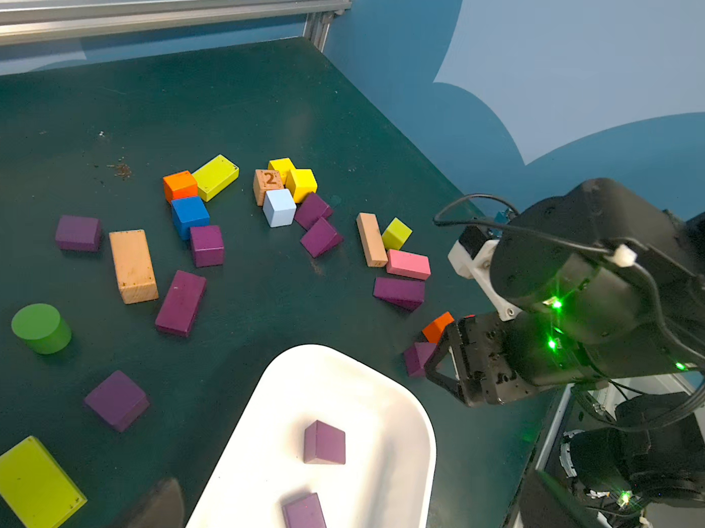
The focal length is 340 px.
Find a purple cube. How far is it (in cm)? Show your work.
Location: (118, 399)
Opposite edges: (100, 383), (135, 418)
Span in pixels = sqrt((135 - 100)**2 + (418 - 383)**2) = 49 px
Physical span ~ 3.6 cm
Distance = focal length * physical span / span in pixels = 340 * 3.6 / 49 = 25.0 cm
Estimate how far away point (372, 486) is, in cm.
32.3
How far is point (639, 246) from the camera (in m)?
0.15
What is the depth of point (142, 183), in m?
0.38
